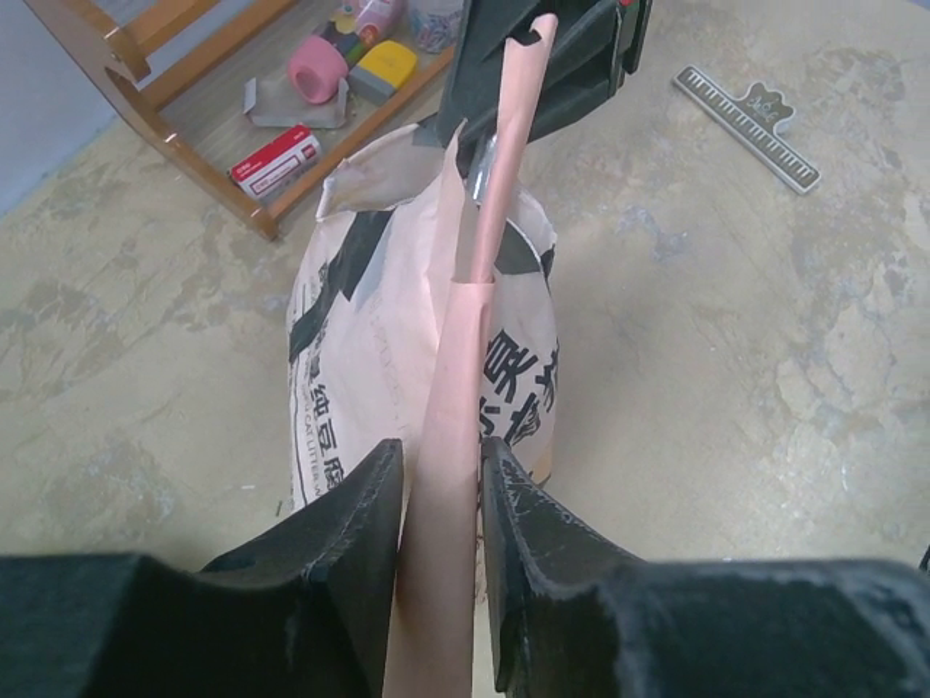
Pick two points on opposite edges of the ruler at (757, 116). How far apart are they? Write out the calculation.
Actual size ~ 4.9 cm
Endpoints: (738, 139), (779, 92)
Size in the image = sqrt((779 - 738)**2 + (139 - 92)**2) = 62 px
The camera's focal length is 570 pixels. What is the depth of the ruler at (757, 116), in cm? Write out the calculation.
Distance from the camera = focal length * actual size / size in the image = 570 * 4.9 / 62 = 45.0 cm
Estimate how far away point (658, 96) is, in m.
0.49
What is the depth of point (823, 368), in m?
0.40
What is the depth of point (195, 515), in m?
0.38
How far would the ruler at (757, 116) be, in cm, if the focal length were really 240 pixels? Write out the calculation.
Distance from the camera = focal length * actual size / size in the image = 240 * 4.9 / 62 = 19.0 cm
